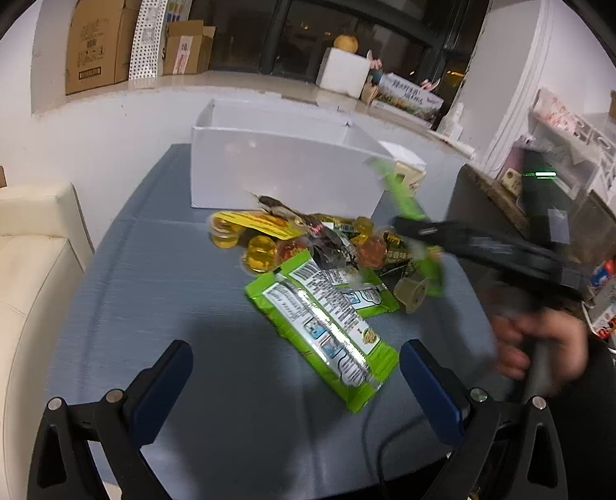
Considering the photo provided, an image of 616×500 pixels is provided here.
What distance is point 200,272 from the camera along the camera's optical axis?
254 millimetres

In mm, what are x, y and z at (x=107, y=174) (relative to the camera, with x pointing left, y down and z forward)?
(562, -230, 521)

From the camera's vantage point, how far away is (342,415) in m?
0.183

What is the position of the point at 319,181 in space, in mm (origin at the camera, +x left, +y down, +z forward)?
(-17, -96, 341)

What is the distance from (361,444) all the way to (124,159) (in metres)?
0.763

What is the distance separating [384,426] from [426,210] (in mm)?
782

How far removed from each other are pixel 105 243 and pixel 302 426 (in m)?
0.303

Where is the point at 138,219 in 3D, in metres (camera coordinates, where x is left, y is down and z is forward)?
(0.227, -0.045, 0.281)

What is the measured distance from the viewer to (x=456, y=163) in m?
0.688

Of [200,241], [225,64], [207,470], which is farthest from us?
[225,64]

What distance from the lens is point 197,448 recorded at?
0.130 meters

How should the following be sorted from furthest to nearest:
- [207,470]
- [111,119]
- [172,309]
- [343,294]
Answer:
[111,119]
[343,294]
[172,309]
[207,470]

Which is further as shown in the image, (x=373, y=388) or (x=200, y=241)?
(x=200, y=241)

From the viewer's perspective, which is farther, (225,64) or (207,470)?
(225,64)

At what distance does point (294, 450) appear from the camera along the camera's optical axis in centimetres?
15.1

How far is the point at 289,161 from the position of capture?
0.309 meters

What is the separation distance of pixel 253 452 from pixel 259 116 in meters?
0.512

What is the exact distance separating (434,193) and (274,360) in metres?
0.784

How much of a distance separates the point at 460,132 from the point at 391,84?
315 millimetres

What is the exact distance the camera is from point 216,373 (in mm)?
182

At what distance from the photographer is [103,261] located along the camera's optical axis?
21.9 centimetres

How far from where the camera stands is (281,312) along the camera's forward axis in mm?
212
